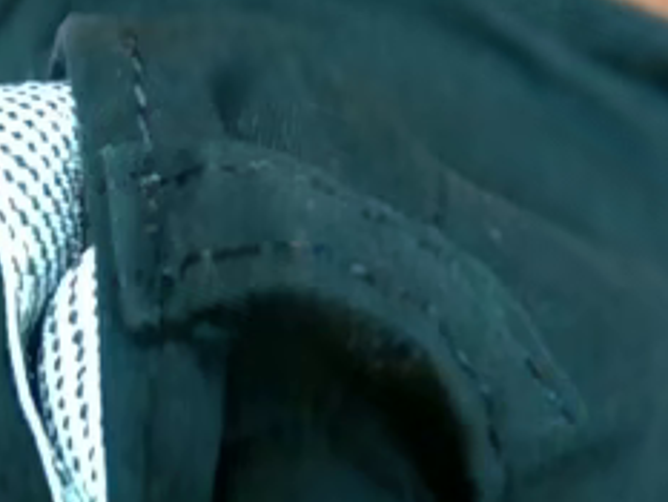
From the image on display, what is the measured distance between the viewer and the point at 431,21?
13.78 inches

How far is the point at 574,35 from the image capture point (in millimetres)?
380

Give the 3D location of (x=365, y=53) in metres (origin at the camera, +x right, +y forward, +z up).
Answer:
(0.009, 0.328, 0.068)

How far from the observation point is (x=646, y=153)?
387 mm

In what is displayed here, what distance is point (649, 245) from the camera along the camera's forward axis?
1.231 feet

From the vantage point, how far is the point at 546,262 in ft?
1.091

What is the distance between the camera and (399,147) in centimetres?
31.4

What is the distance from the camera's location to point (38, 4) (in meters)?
0.282

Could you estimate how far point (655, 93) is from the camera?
395mm

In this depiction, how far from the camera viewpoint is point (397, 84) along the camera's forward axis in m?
0.333
